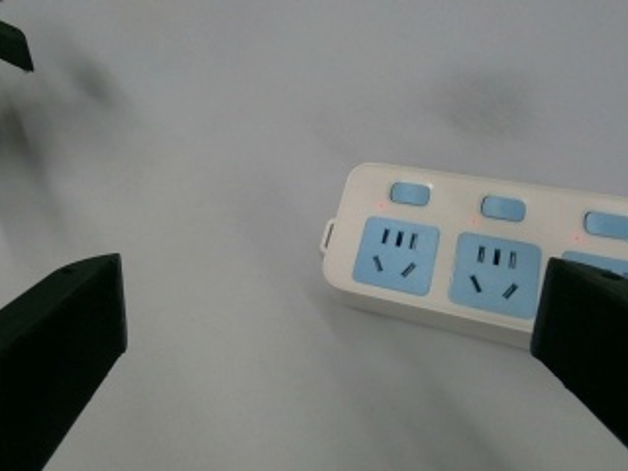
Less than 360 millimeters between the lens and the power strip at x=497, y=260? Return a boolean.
true
